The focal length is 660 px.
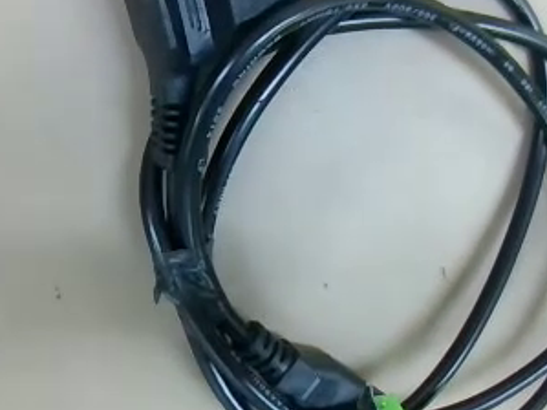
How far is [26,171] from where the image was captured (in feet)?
0.578

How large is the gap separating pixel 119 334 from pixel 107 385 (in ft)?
0.062

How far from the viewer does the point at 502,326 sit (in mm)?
238

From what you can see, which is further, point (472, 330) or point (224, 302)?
point (472, 330)

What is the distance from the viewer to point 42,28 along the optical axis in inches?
6.58

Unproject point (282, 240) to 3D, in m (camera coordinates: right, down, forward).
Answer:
(0.003, 0.011, 0.203)

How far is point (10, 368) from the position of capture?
19.0cm

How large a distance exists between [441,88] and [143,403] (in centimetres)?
13.9

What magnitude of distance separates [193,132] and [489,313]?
0.400ft

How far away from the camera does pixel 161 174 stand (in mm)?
174

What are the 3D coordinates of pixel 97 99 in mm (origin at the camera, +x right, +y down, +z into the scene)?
(-48, -29, 177)

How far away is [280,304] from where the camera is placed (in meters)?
0.209

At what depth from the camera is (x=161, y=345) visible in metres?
0.202

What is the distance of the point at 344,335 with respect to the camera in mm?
219

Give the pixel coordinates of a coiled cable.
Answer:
(401, 182)

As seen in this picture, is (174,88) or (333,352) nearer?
(174,88)

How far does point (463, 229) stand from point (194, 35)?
11.9 cm

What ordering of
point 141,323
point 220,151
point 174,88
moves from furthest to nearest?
point 141,323 → point 220,151 → point 174,88
